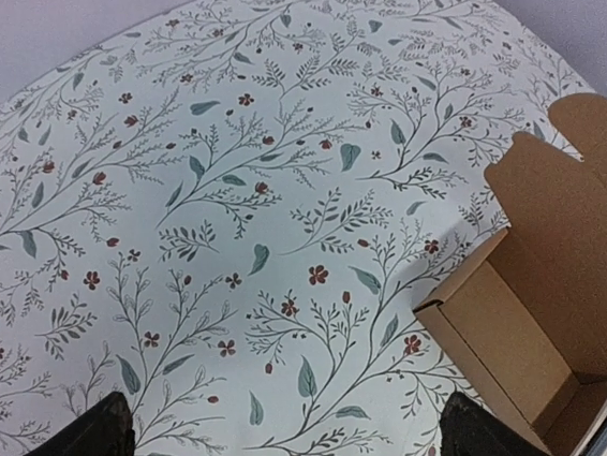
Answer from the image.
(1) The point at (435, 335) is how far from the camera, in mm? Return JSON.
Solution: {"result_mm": 271}
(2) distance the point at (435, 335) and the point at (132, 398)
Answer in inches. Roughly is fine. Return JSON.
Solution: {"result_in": 10}
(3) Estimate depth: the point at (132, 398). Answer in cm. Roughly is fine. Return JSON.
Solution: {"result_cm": 25}
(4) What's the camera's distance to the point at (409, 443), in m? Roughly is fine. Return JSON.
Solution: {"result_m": 0.24}
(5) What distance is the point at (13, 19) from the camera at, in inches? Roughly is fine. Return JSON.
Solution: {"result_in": 12}
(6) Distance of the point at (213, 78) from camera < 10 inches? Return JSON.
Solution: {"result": false}
